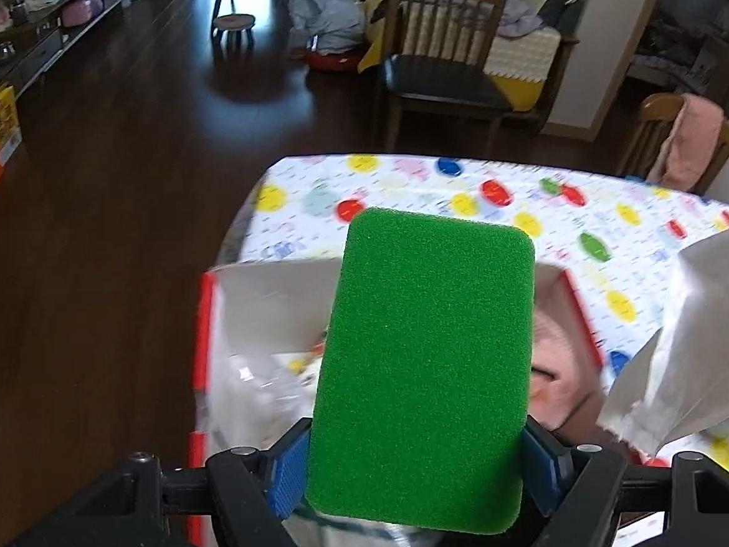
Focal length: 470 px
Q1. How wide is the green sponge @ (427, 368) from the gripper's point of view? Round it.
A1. 0.06 m

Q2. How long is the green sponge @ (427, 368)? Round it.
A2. 0.09 m

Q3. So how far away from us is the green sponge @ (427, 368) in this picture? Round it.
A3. 0.13 m

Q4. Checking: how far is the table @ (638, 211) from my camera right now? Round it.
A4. 0.64 m

